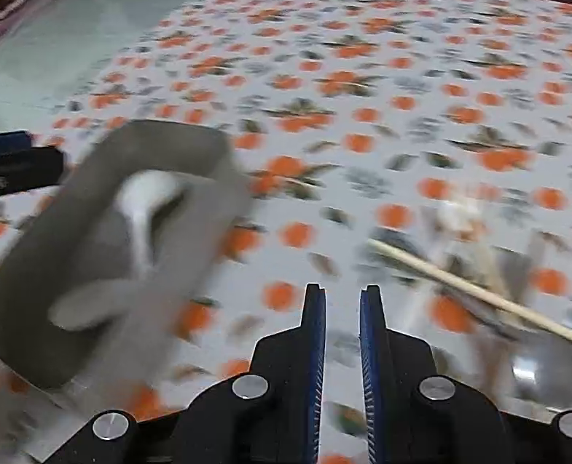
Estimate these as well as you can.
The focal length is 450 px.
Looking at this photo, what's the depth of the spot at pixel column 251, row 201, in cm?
33 cm
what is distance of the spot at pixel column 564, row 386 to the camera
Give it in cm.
20 cm
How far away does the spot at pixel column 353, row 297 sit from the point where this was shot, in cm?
27 cm
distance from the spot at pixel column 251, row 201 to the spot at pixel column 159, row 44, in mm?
354 mm
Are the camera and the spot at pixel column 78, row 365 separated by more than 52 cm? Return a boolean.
False
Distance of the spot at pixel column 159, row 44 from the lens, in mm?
557 mm
